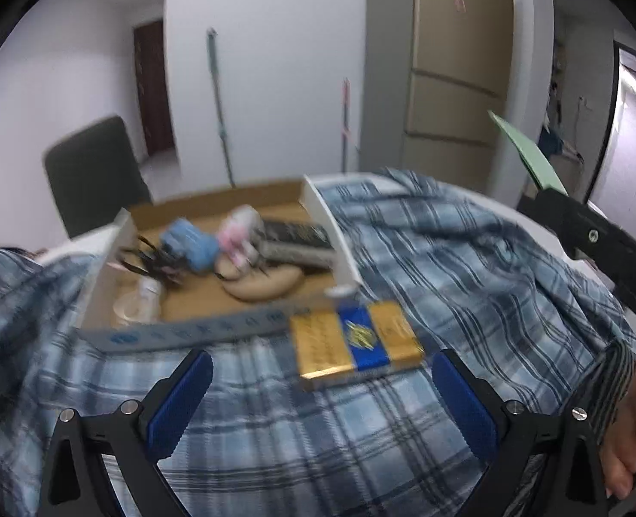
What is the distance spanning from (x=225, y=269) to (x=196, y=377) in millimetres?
151

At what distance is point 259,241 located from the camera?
226 mm

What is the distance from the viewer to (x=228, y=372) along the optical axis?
17.2 cm

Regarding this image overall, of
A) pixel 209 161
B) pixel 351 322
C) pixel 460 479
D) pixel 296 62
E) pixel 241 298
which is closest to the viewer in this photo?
pixel 460 479

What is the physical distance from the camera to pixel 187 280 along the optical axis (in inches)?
9.52

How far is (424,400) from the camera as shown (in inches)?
6.17

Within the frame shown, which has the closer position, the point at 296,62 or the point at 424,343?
the point at 424,343

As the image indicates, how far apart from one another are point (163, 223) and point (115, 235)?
2.89 inches

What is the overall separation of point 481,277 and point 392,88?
965 millimetres

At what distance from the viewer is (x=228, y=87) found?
1.018 meters

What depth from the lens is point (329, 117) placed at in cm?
124.2

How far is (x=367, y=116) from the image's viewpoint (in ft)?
3.888

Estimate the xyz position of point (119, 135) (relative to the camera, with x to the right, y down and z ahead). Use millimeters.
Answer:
(-707, -452, 666)

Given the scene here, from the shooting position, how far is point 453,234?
0.293 metres

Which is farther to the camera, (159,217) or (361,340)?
(159,217)

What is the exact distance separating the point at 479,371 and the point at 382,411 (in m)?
0.086

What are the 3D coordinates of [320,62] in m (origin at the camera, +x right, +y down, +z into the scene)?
(0.005, -0.965, 1.039)
